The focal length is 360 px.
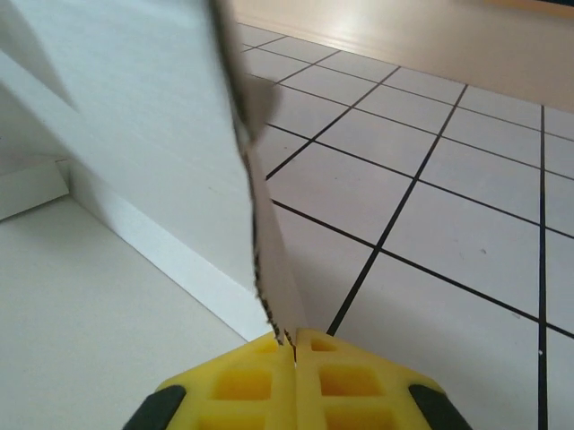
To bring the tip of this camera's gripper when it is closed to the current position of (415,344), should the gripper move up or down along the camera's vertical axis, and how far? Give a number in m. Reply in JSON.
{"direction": "down", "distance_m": 0.030}

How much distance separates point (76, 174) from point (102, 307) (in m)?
0.094

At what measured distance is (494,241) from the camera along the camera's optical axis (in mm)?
248

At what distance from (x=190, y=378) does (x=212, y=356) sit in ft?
0.344

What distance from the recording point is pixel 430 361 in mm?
174

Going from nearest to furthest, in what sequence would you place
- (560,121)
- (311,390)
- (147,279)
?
(311,390)
(147,279)
(560,121)

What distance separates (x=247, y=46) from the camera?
53.1 centimetres

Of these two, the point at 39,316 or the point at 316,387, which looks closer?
the point at 316,387

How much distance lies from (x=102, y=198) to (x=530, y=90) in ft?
1.747

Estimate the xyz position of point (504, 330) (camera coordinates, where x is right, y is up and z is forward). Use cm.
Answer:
(11.9, -6.1, 19.3)

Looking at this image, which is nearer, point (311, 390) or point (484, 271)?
point (311, 390)

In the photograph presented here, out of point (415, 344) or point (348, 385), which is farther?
point (415, 344)

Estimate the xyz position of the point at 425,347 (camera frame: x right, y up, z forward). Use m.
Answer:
(0.071, -0.066, 0.180)

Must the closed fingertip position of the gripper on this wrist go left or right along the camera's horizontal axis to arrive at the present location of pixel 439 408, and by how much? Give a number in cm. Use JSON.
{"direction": "right", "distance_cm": 2.2}

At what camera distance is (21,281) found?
183mm

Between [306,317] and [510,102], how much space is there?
0.453 m

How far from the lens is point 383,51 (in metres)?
0.537

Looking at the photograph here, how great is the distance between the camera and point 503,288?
21.6cm

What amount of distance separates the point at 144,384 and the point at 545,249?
0.266m

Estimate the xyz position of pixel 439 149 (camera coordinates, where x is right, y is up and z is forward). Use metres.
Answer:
(0.149, 0.068, 0.345)

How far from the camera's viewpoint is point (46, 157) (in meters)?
0.223

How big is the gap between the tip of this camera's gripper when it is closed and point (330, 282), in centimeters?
11.5

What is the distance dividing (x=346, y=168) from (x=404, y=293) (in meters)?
0.130

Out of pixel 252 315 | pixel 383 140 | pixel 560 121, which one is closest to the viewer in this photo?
pixel 252 315

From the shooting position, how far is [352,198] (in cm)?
27.0

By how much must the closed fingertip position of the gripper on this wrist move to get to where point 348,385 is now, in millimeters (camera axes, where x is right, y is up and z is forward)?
(10, 0, -21)

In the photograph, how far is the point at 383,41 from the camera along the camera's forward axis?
1.739ft
